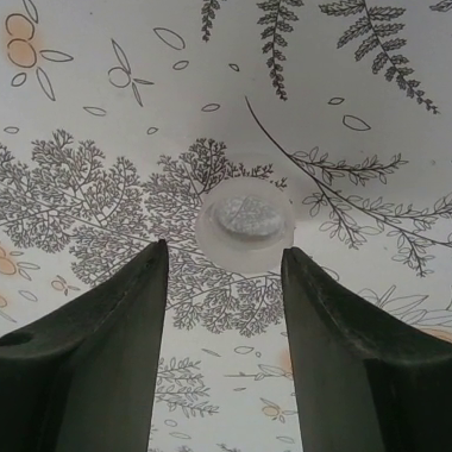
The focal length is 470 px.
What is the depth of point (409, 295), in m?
0.171
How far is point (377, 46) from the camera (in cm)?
12.6
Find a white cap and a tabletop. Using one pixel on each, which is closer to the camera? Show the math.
White cap: pixel (246, 223), depth ≈ 16.5 cm
Tabletop: pixel (441, 54), depth ≈ 12.5 cm
Depths: 12.5 < 16.5
Closer: tabletop
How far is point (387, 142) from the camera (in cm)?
14.1
